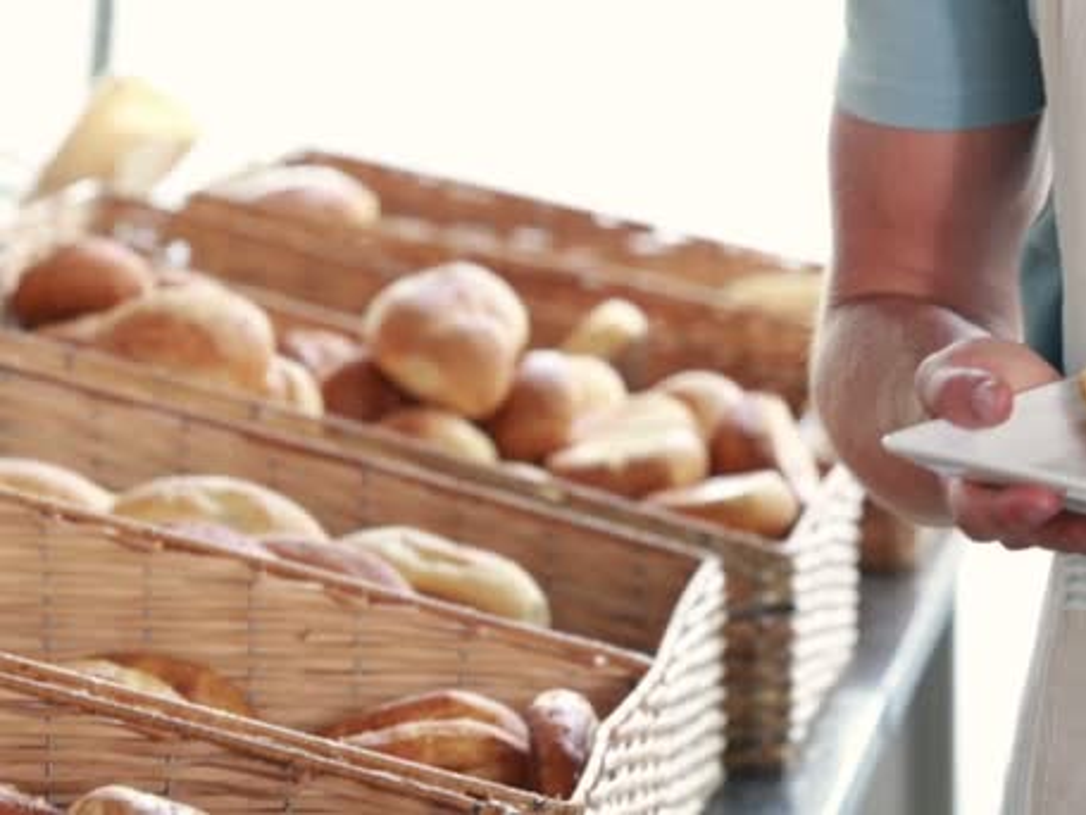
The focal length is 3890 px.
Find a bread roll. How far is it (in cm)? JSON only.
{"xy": [456, 573], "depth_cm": 222.4}
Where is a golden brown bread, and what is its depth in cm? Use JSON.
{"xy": [217, 506], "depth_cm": 222.1}
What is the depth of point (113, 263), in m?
2.663
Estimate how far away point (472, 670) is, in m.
2.057
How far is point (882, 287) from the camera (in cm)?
204.1
